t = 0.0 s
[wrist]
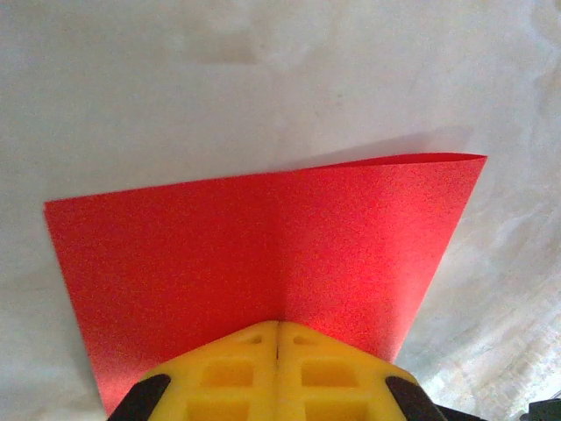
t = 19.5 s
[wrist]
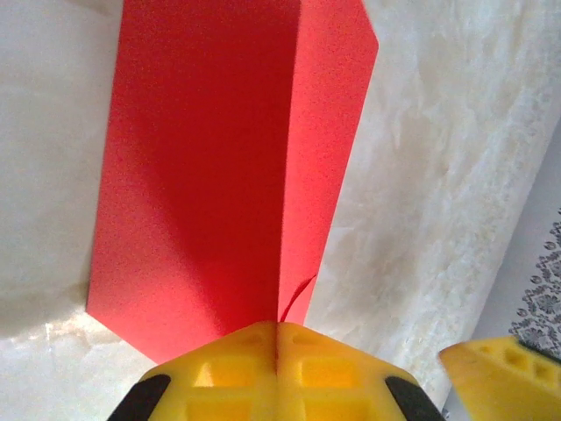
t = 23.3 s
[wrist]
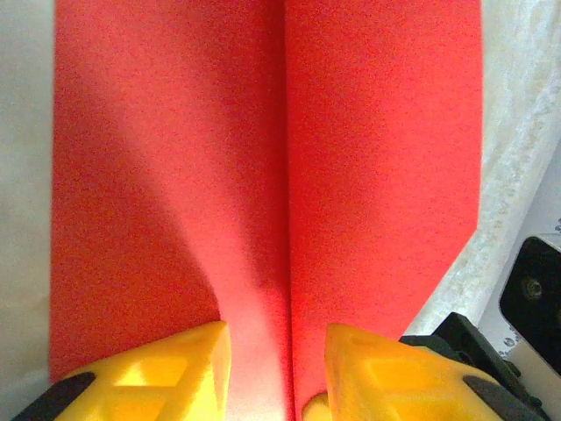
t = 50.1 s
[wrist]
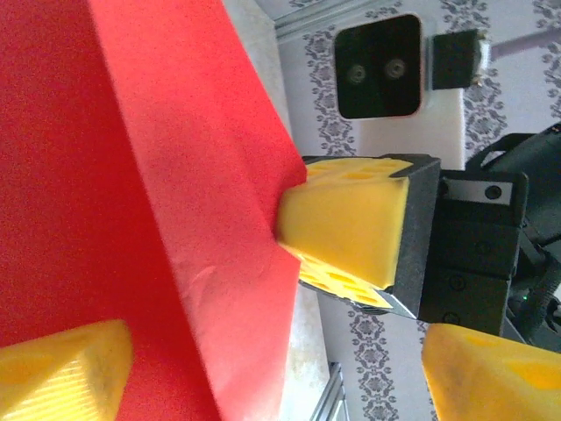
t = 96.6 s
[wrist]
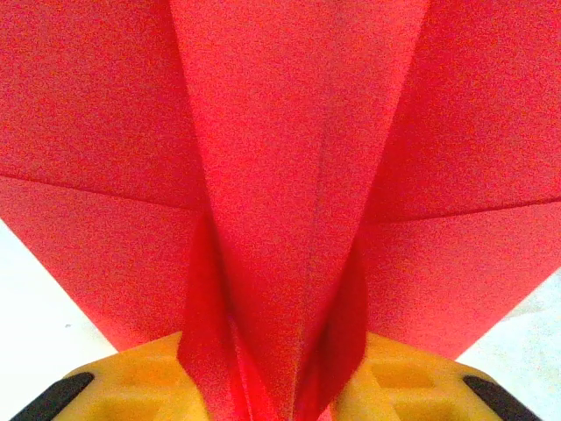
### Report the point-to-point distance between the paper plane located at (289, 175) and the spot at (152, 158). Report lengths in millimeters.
29 mm

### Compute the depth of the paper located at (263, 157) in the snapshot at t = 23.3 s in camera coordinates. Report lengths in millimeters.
84 mm

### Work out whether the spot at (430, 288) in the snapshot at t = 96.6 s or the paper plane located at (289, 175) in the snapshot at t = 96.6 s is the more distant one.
the spot at (430, 288) in the snapshot at t = 96.6 s

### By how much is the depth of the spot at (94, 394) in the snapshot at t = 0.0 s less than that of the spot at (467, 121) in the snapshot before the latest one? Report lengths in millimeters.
548 mm

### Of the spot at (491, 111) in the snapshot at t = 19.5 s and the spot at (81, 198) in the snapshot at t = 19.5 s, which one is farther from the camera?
the spot at (491, 111) in the snapshot at t = 19.5 s

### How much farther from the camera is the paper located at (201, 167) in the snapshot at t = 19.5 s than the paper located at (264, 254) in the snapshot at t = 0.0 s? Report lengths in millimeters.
22 mm

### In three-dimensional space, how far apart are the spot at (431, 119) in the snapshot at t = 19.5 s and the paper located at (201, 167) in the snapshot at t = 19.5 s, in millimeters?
161 mm

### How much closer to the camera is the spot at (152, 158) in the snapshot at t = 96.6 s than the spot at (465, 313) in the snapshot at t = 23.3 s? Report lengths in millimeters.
326 mm

